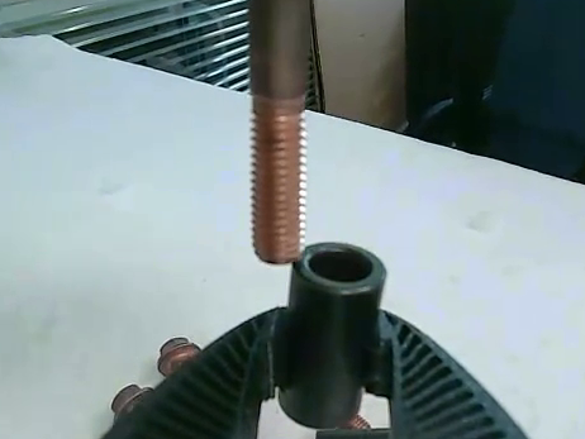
Input: I want to know how far the sleeve is from the camera. I need it in meters. Leave out the unit.
Output: 0.114
Input: How far from the camera would you say the bolt is in meters? Leave out the unit.
Output: 0.098
Input: How far should the jaws open to grab the sleeve in meters? Leave out the unit.
Output: 0.020
Input: What's the end-to-end length of the sleeve in meters? Leave out the unit.
Output: 0.042
